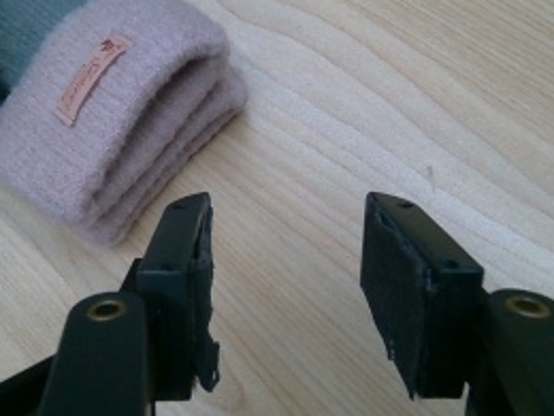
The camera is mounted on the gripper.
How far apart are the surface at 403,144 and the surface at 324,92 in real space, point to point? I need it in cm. 3.5 cm.
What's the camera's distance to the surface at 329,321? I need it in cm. 15.5 cm.
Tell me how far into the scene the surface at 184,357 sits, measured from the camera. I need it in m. 0.074 m.
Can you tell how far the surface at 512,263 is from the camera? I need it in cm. 16.1 cm.
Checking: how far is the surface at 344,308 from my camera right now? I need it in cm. 15.6 cm.
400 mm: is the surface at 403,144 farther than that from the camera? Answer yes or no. No.
